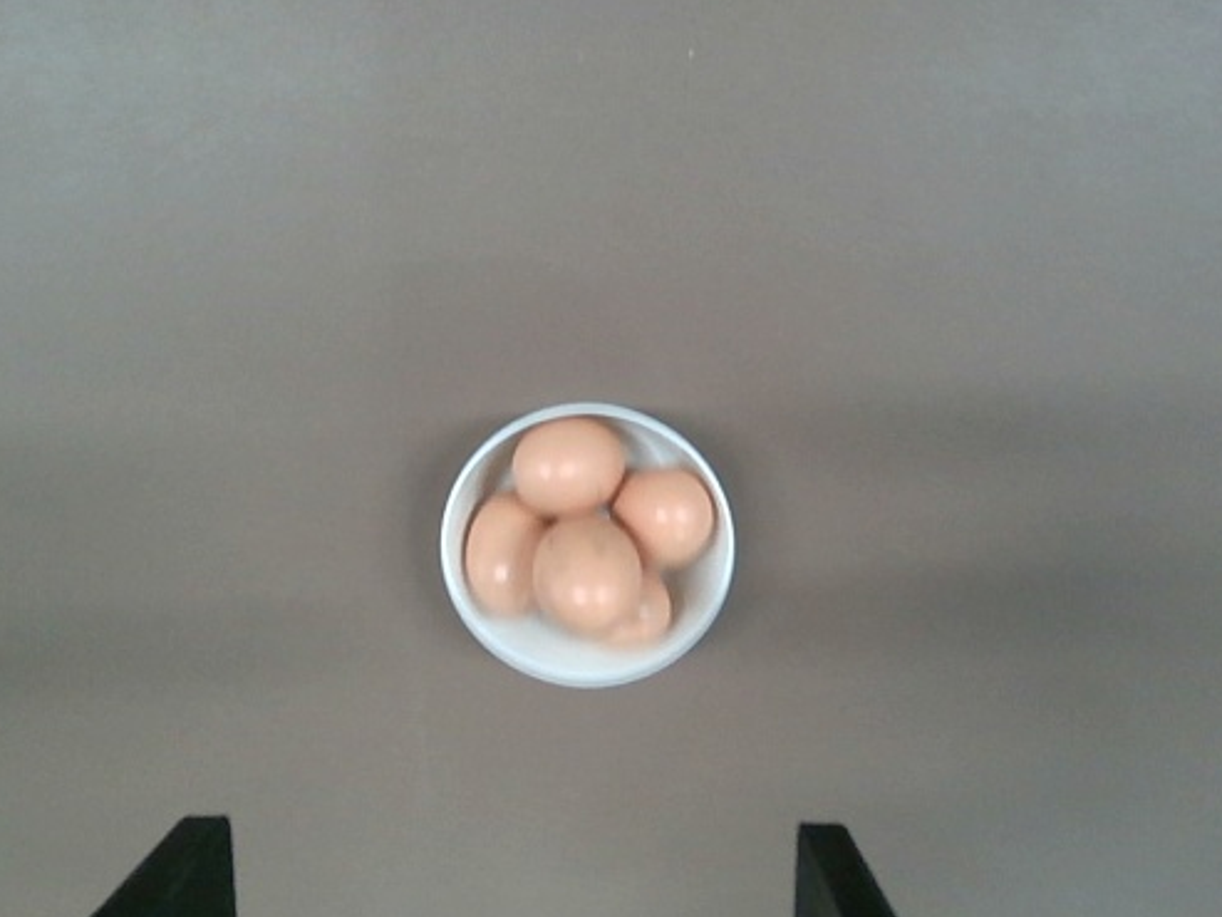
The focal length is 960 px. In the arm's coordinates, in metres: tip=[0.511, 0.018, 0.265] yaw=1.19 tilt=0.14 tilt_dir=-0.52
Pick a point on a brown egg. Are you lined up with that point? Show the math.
Brown egg: pixel (566, 459)
Going straight down, the gripper lands at: (563, 501)
Offset right in the image ≈ 0.001 m
Offset up in the image ≈ 0.017 m
Image right, in the arm's axes = (cos(yaw), sin(yaw)) = (cos(1.19), sin(1.19)) = (0.372, 0.928)
Image up, in the arm's axes = (-sin(yaw), cos(yaw)) = (-0.928, 0.372)
Move = offset right * image right + offset up * image up = 0.001 * (0.372, 0.928) + 0.017 * (-0.928, 0.372) = (-0.015, 0.007) m
New position = tip + move = (0.511, 0.018) + (-0.015, 0.007) = (0.496, 0.025) m
Length of the move = sqrt((-0.015)^2 + 0.007^2) = 0.017 m
Lined up (within 0.02 m)? 0.017 < 0.02, so yes
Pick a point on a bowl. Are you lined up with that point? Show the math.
Bowl: pixel (534, 645)
Going straight down, the gripper lands at: (563, 501)
Offset right in the image ≈ -0.014 m
Offset up in the image ≈ -0.067 m
Image right, in the arm's axes = (cos(yaw), sin(yaw)) = (cos(1.19), sin(1.19)) = (0.372, 0.928)
Image up, in the arm's axes = (-sin(yaw), cos(yaw)) = (-0.928, 0.372)
Move = offset right * image right + offset up * image up = -0.014 * (0.372, 0.928) + (-0.067) * (-0.928, 0.372) = (0.057, -0.038) m
New position = tip + move = (0.511, 0.018) + (0.057, -0.038) = (0.568, -0.020) m
Length of the move = sqrt(0.057^2 + (-0.038)^2) = 0.069 m
Lined up (within 0.02 m)? 0.069 >= 0.02, so no
